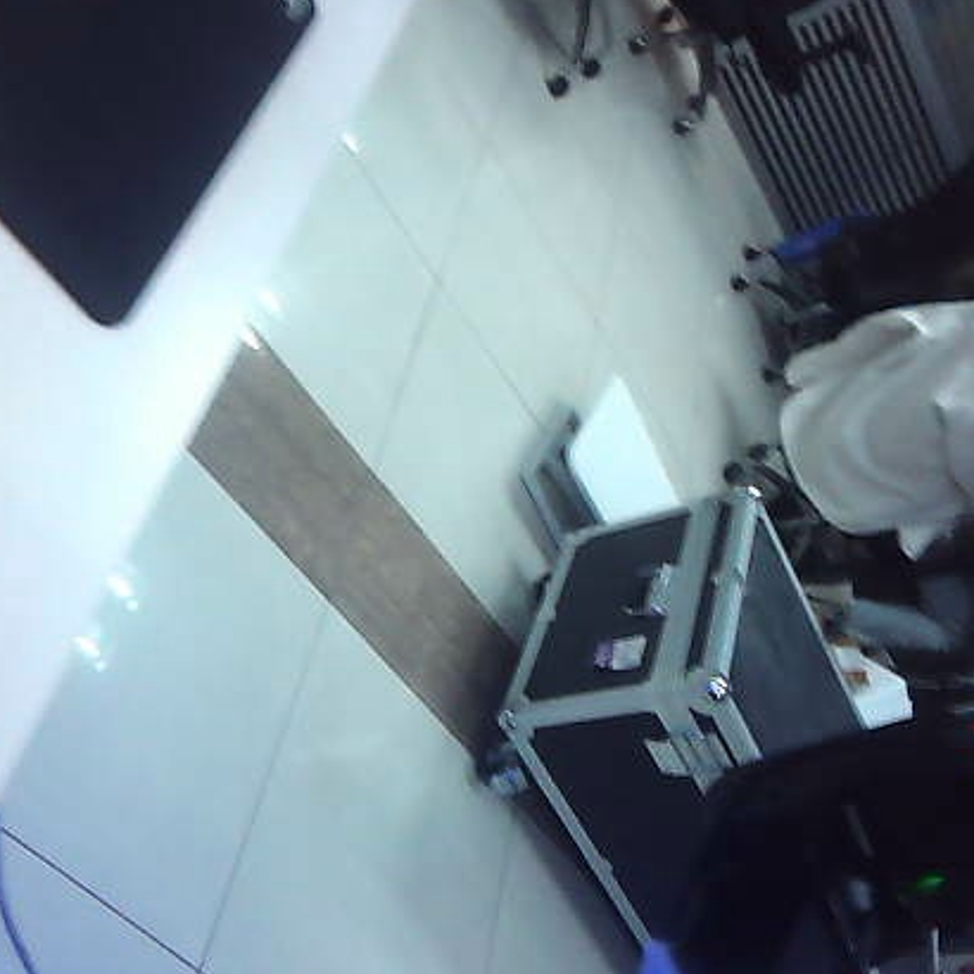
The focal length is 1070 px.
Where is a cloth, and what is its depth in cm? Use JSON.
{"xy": [913, 424], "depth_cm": 345.8}
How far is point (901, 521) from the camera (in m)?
3.58
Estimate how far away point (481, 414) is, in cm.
251.2
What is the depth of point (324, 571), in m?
1.89
